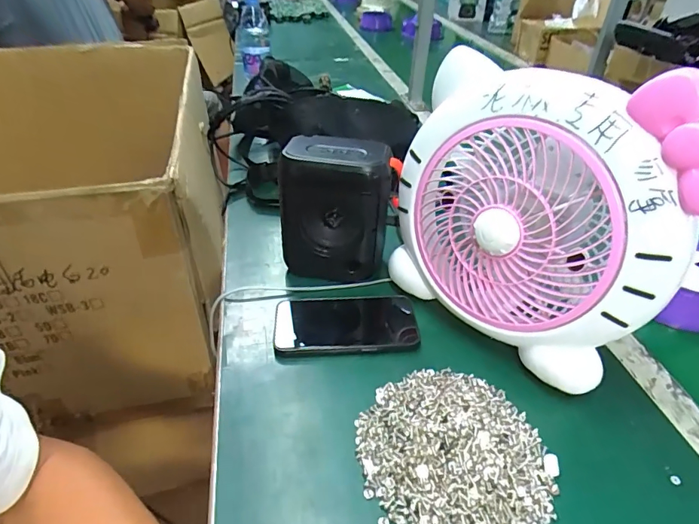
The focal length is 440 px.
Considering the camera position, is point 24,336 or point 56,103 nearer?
point 24,336

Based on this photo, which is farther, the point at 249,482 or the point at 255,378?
the point at 255,378

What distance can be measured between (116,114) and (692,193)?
2.811ft

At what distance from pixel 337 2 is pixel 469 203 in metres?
1.28

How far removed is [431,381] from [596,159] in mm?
232

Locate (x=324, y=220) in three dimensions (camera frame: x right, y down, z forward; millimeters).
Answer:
(-28, -46, 502)

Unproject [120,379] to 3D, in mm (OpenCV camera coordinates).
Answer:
(-282, 144, 546)

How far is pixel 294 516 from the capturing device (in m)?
0.33

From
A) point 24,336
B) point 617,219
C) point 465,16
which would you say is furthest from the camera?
point 465,16

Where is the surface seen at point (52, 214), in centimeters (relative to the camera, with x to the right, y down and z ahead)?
(-26.5, -4.2, 39.6)

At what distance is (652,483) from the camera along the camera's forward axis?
1.167 feet

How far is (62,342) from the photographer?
49.1cm

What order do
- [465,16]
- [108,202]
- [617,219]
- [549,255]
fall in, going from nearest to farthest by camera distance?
1. [617,219]
2. [549,255]
3. [108,202]
4. [465,16]

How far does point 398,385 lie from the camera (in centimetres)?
41.5

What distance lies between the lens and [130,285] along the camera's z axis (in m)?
0.47

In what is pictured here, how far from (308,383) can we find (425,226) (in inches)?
7.60

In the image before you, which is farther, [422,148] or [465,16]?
[465,16]

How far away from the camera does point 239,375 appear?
0.43 meters

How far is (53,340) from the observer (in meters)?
0.49

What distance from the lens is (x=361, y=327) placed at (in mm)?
585

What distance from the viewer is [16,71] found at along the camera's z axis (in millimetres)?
780

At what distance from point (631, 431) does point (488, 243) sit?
0.684 ft

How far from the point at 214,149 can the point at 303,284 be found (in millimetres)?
331
